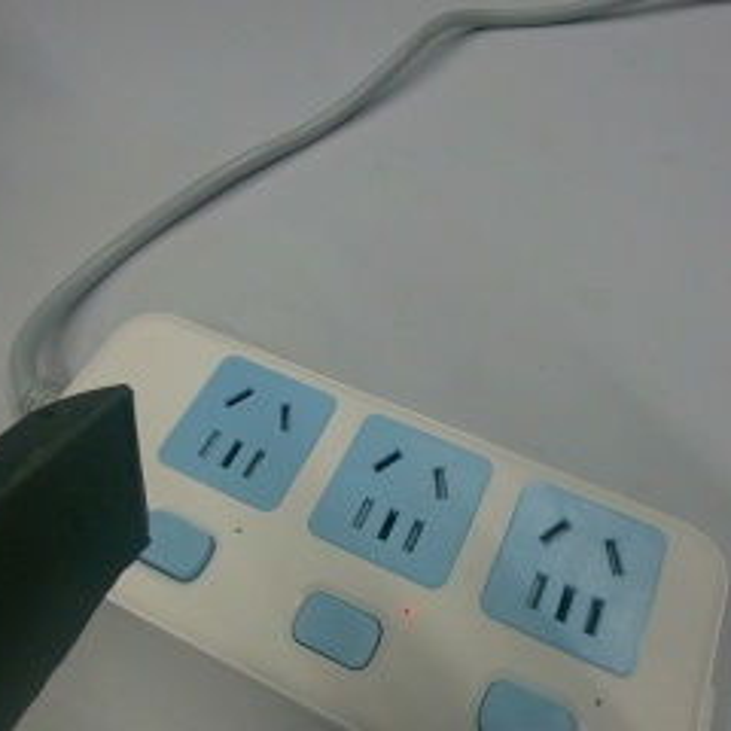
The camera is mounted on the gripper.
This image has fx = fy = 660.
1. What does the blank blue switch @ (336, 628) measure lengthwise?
Estimated 0.7 inches.
